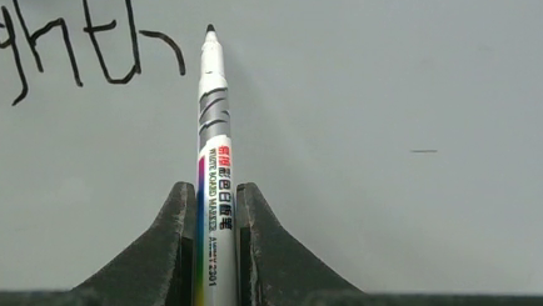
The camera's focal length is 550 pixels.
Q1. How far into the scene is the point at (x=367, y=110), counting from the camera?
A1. 9.0 in

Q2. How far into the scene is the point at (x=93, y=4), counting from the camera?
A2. 8.5 in

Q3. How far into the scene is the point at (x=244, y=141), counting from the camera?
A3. 9.4 in

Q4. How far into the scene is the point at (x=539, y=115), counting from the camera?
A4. 8.9 in

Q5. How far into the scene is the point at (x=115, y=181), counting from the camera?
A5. 10.0 in

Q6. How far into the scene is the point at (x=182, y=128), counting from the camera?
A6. 9.4 in

